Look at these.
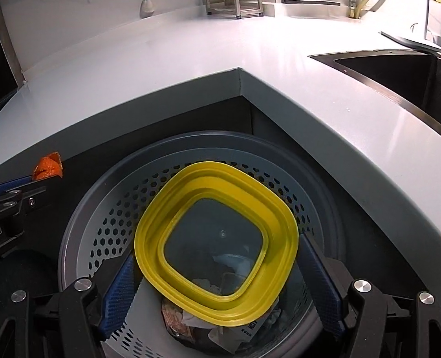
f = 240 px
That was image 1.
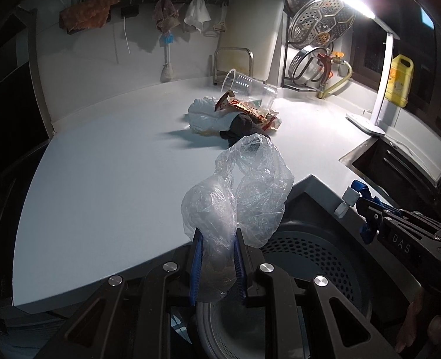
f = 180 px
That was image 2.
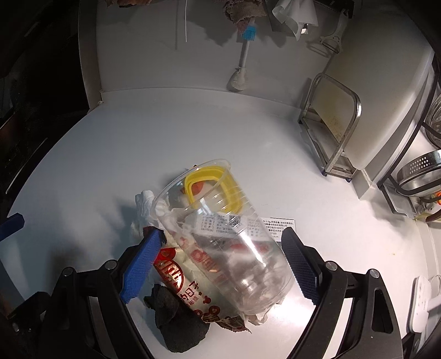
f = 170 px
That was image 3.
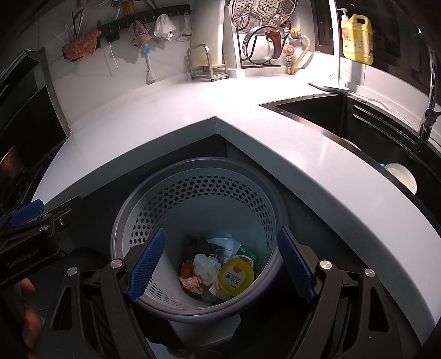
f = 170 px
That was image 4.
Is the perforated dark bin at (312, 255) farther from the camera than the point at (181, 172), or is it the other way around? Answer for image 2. The perforated dark bin at (312, 255) is the farther one.
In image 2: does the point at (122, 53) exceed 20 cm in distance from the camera yes
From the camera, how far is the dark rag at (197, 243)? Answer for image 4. The dark rag at (197, 243) sits about 41.6 cm away.
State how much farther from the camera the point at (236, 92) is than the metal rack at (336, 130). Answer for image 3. That's about 15.3 cm.
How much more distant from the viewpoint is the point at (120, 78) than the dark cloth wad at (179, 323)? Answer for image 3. It's 27.5 cm farther away.
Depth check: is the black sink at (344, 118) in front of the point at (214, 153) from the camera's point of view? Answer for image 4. no
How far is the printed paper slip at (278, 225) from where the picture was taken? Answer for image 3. It's about 15.3 cm away.
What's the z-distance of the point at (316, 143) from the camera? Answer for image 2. Maybe 33.0 cm.
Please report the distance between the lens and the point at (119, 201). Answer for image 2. Depth: 20.4 cm.
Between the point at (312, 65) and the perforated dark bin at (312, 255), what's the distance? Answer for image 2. Close to 58.9 cm.
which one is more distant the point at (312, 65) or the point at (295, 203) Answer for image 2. The point at (312, 65) is the more distant one.
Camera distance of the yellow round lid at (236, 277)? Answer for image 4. 30.5 cm or so.
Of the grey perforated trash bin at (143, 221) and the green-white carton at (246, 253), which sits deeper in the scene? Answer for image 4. The green-white carton, by depth.
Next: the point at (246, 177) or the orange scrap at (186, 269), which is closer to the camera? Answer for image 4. I'd say the point at (246, 177).
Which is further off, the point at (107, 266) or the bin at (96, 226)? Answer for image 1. Probably the bin at (96, 226).
